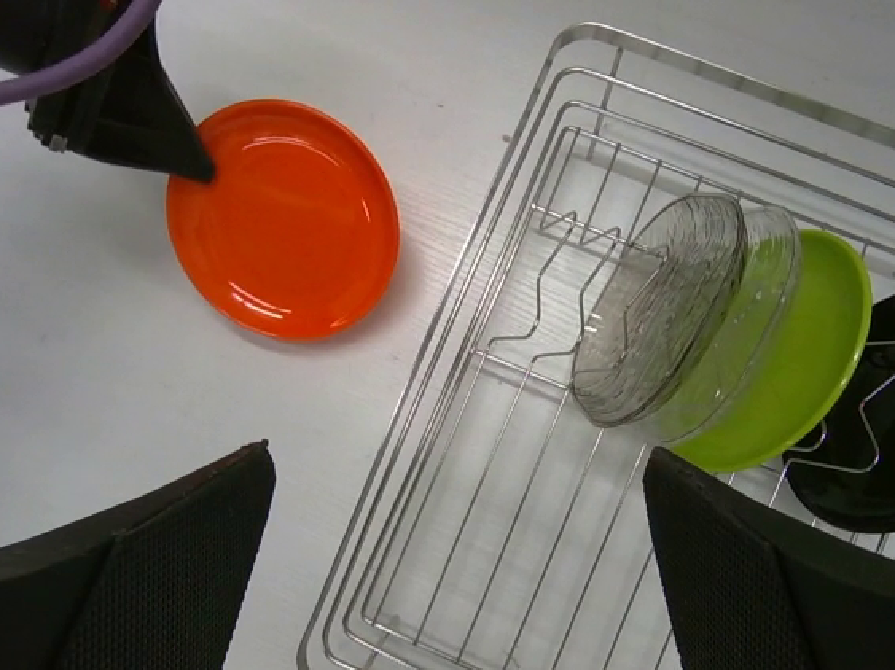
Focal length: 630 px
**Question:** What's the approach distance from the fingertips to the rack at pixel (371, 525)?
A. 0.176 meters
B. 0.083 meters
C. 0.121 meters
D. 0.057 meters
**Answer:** C

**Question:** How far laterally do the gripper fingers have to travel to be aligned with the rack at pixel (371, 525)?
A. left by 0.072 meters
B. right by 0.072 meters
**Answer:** A

